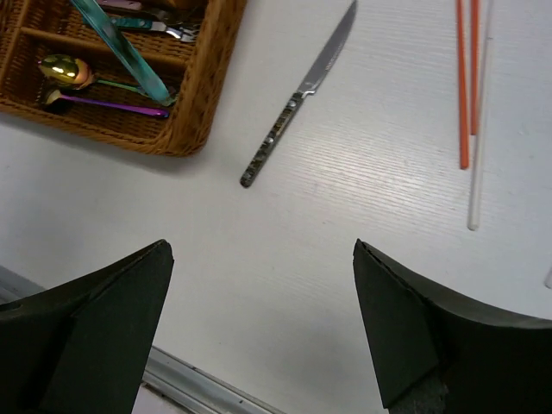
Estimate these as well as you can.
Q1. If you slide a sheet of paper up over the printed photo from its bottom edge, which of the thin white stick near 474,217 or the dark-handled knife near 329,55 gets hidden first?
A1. the thin white stick

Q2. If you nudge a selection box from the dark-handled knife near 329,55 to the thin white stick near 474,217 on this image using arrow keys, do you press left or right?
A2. right

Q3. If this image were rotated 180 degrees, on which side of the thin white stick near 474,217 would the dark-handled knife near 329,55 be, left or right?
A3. right

